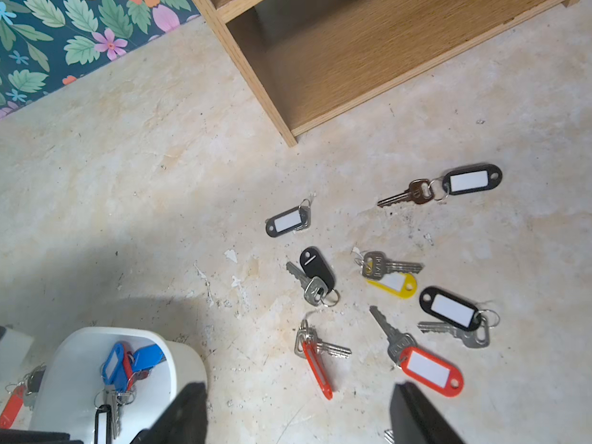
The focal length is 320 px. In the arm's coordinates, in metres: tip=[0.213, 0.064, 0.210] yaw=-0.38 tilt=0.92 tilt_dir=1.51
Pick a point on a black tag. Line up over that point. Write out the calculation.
Black tag: pixel (314, 265)
Spot straight below the gripper: (380, 376)
Gap right in the image ≈ -0.055 m
Gap up in the image ≈ 0.093 m
Image right, in the arm's axes = (cos(yaw), sin(yaw)) = (cos(-0.38), sin(-0.38)) = (0.929, -0.371)
Image up, in the arm's axes = (-sin(yaw), cos(yaw)) = (0.371, 0.929)
Move = gap right × image right + gap up × image up = -0.055 × (0.929, -0.371) + 0.093 × (0.371, 0.929) = (-0.017, 0.107) m
New position = tip + move = (0.213, 0.064) + (-0.017, 0.107) = (0.196, 0.171) m
Distance to move = √((-0.017)² + 0.107²) = 0.108 m
Already lined up (within 0.02 m)? 0.108 ≥ 0.02, so no
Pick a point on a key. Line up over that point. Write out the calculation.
Key: pixel (378, 265)
Spot straight below the gripper: (380, 376)
Gap right in the image ≈ 0.007 m
Gap up in the image ≈ 0.089 m
Image right, in the arm's axes = (cos(yaw), sin(yaw)) = (cos(-0.38), sin(-0.38)) = (0.929, -0.371)
Image up, in the arm's axes = (-sin(yaw), cos(yaw)) = (0.371, 0.929)
Move = gap right × image right + gap up × image up = 0.007 × (0.929, -0.371) + 0.089 × (0.371, 0.929) = (0.040, 0.080) m
New position = tip + move = (0.213, 0.064) + (0.040, 0.080) = (0.253, 0.144) m
Distance to move = √(0.040² + 0.080²) = 0.089 m
Already lined up (within 0.02 m)? 0.089 ≥ 0.02, so no
